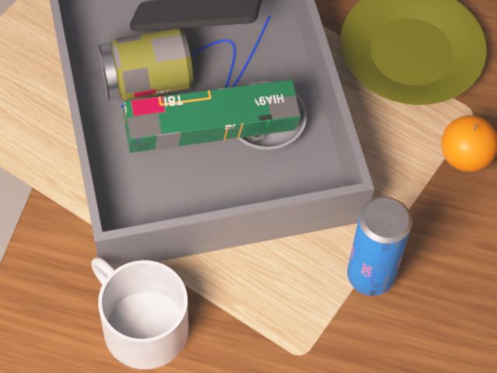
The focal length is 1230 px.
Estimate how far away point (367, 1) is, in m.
1.50
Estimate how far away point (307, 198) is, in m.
1.30
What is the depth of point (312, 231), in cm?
136.1
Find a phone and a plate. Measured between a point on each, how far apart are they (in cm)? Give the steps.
Phone: pixel (193, 13), depth ~ 142.1 cm
Plate: pixel (413, 49), depth ~ 148.3 cm
Offset in the image plane ~ 26.5 cm
Depth offset = 148.3 - 142.1 = 6.2 cm
Total distance = sqrt(offset in the image plane**2 + depth offset**2) = sqrt(26.5**2 + 6.2**2) = 27.2 cm
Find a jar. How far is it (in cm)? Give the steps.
Location: (146, 64)
Edge pixels: (103, 72), (190, 57)
Size in pixels = sqrt((190 - 103)**2 + (72 - 57)**2) = 88 px
Real size ~ 10.0 cm
Depth = focal length * real size / size in pixels = 1230 * 10.0 / 88 = 139.8 cm
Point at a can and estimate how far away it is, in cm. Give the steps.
Location: (378, 245)
Edge pixels: (354, 240), (403, 252)
Size in pixels = sqrt((403 - 354)**2 + (252 - 240)**2) = 50 px
Real size ~ 5.1 cm
Depth = focal length * real size / size in pixels = 1230 * 5.1 / 50 = 125.5 cm
